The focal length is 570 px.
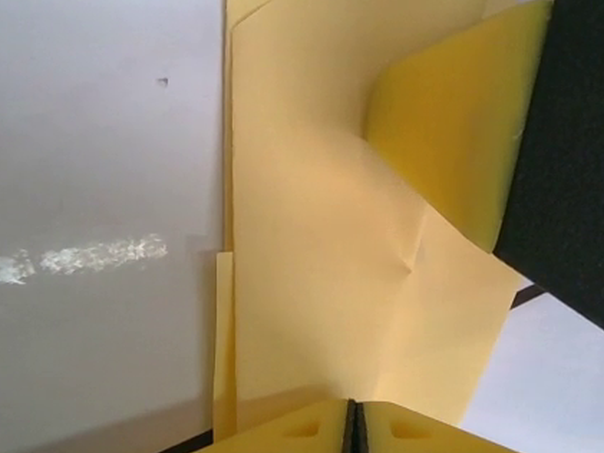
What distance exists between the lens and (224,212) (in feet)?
0.31

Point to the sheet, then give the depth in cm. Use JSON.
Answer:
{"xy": [323, 260], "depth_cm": 10.7}

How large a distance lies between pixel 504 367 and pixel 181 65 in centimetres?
11.1

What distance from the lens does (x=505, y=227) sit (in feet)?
0.26

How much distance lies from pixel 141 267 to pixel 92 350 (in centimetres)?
1.3

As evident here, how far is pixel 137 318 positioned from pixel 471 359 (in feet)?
0.28

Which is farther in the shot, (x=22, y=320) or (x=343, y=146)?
(x=343, y=146)

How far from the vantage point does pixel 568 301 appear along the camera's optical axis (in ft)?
0.24

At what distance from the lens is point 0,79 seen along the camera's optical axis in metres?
0.07

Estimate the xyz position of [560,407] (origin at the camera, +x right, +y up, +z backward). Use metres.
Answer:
(0.078, -0.055, -0.165)

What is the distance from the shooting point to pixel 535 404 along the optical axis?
156 mm

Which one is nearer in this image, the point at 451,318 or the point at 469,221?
the point at 469,221

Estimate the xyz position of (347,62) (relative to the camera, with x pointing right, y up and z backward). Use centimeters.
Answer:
(0.9, 3.2, -11.1)

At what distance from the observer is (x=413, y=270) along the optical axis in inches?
4.85

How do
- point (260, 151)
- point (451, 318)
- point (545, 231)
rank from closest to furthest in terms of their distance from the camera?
point (545, 231), point (260, 151), point (451, 318)

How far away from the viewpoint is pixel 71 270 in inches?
3.15

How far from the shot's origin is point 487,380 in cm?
14.2
